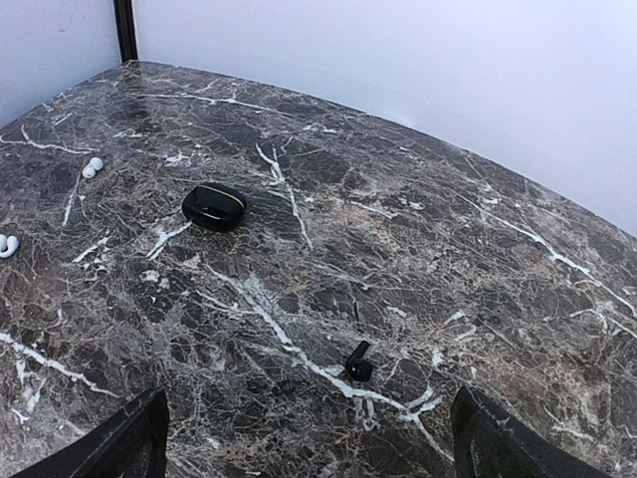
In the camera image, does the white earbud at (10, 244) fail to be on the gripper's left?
No
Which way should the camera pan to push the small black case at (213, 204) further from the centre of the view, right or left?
Right
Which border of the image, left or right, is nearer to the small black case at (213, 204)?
Left
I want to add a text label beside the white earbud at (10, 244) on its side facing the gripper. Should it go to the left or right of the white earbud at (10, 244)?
Right
